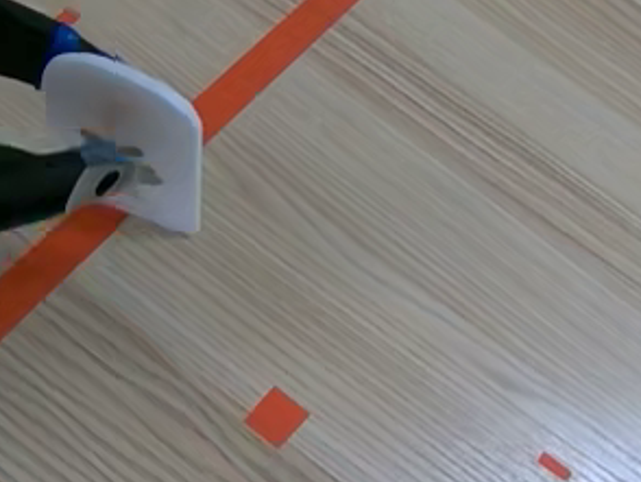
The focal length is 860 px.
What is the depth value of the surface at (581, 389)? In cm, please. That's 38.0 cm.
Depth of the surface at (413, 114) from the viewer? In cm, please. Looks like 43.0 cm.
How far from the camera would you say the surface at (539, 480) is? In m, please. The camera is 0.360 m from the surface at (539, 480).
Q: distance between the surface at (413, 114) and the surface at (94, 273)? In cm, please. About 17.2 cm, straight-line.
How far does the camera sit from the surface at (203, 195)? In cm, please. Close to 39.4 cm.
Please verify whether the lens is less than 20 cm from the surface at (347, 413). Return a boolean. False
